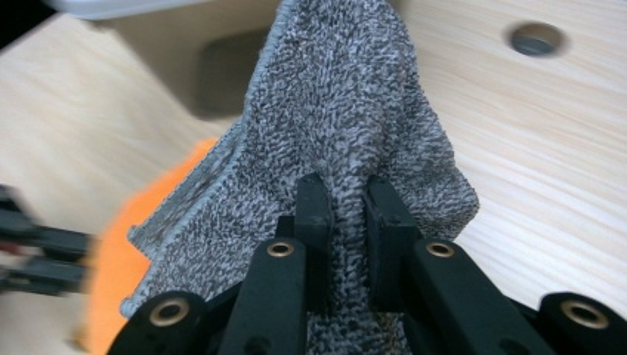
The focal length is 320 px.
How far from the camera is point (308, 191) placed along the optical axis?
0.306ft

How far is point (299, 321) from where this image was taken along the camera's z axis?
5.2cm

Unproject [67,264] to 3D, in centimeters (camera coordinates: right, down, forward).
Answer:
(-13.1, 4.6, 17.0)

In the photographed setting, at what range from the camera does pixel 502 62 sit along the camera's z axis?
0.936ft

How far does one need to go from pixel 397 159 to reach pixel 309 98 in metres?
0.041

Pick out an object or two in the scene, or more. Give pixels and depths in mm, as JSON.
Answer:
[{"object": "grey terry cloth", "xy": [333, 111], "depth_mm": 102}]

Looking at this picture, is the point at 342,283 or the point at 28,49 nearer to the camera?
the point at 342,283

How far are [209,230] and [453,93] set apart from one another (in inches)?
9.62

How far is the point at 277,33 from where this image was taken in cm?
10.9

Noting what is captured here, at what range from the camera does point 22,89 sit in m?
0.370

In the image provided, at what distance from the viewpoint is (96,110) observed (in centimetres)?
33.2

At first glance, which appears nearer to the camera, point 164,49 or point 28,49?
point 164,49

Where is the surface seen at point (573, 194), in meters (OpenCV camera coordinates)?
(0.178, 0.012, 0.218)

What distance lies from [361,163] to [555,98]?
25.2cm

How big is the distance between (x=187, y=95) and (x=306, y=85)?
0.207 metres

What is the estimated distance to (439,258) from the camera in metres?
0.069

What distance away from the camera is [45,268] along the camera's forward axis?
6.45 inches
